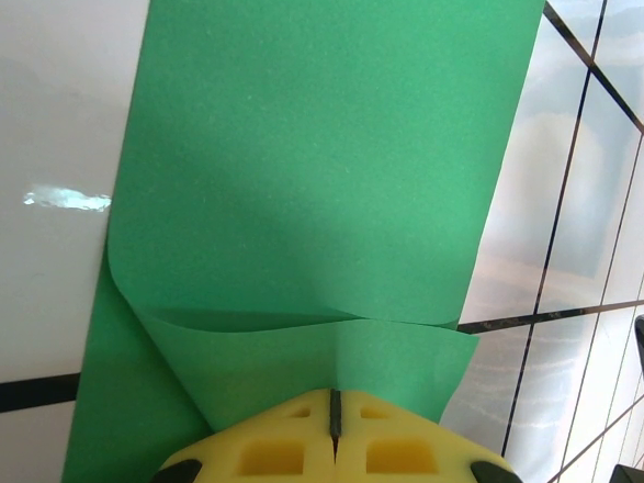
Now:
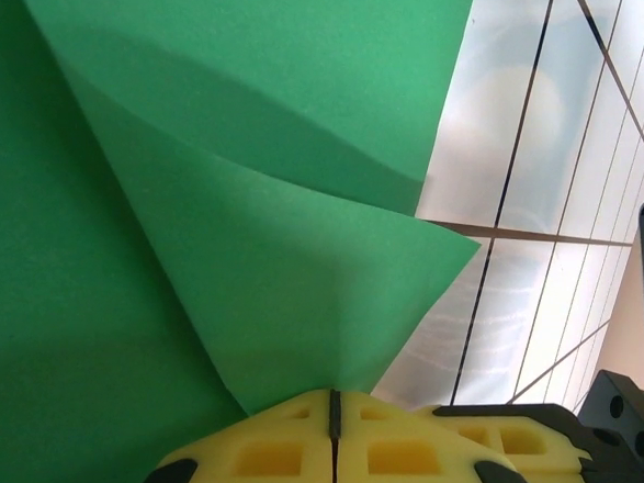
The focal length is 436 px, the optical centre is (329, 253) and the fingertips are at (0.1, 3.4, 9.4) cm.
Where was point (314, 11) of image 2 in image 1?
[367, 184]
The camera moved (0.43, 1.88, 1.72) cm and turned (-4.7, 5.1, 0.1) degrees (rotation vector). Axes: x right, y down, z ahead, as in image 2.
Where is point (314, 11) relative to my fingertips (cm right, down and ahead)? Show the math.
Match in image 1: (367, 184)
Lens distortion: small
With the camera's turn undone = (367, 184) rotated by (4.7, -5.1, -0.1) degrees = (328, 147)
Parallax in y = 147 - 11 = 136 px
Pixels from centre = 147 - 253 = -106 px
Depth = (focal length · move down - pixels from centre · move ahead) / parallax = (436 · 1.88 - (-106) · 1.72) / 136 = (819.68 - (-182.32)) / 136 = 1002 / 136 = 7.4 cm
Right of the camera = (x - centre x) · depth / focal length = (314 - 329) · 7.4 / 436 = -0.3 cm
Down from the camera = (y - centre y) · depth / focal length = (11 - 253) · 7.4 / 436 = -4.1 cm
From the fingertips = (right, down, depth) - fingertips = (-0.3, -4.1, 7.4) - (0.1, 3.4, 9.4) = (-0.4, -7.5, -2.0) cm
Would closing now pinch that exact spot? no
